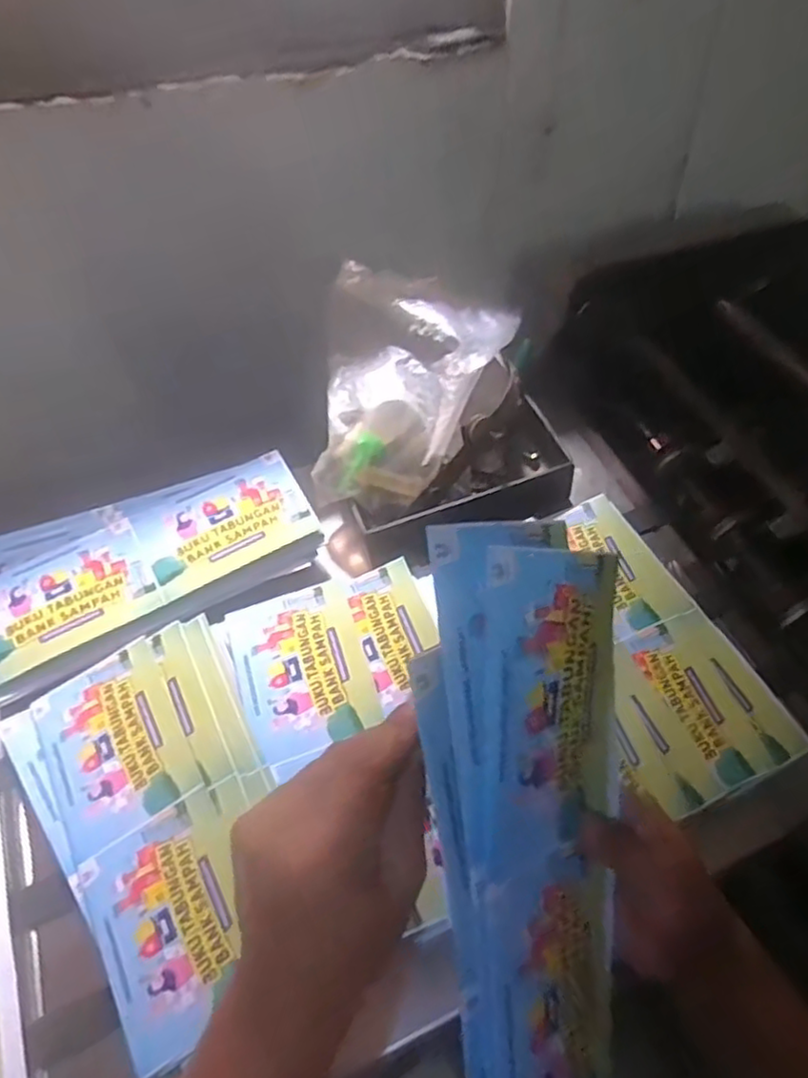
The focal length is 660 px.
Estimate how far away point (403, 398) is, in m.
0.628
